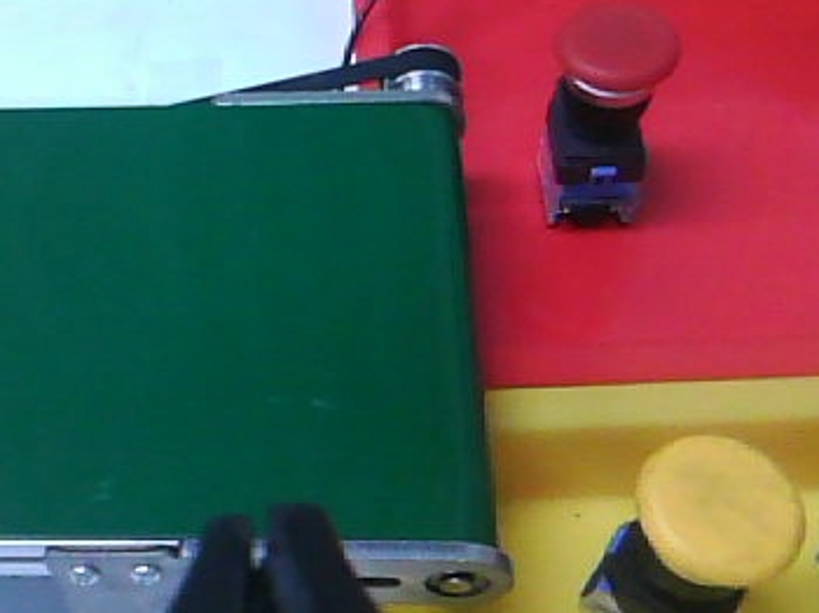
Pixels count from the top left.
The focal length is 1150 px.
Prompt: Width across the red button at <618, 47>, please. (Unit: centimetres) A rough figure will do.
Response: Approximately 4 centimetres

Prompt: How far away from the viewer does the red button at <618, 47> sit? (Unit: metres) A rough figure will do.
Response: Approximately 0.36 metres

